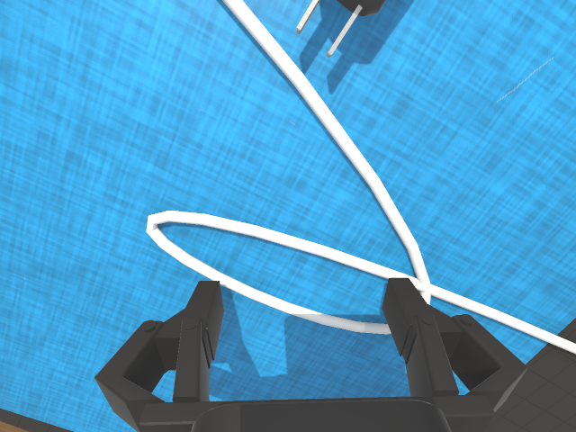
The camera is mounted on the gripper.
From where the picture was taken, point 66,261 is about 14.5 centimeters away.
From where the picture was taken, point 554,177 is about 12.8 centimeters away.
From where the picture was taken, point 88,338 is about 16.2 centimeters away.
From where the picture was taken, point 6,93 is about 11.8 centimeters away.
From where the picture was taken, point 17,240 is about 14.1 centimeters away.
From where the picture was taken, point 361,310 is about 15.3 centimeters away.
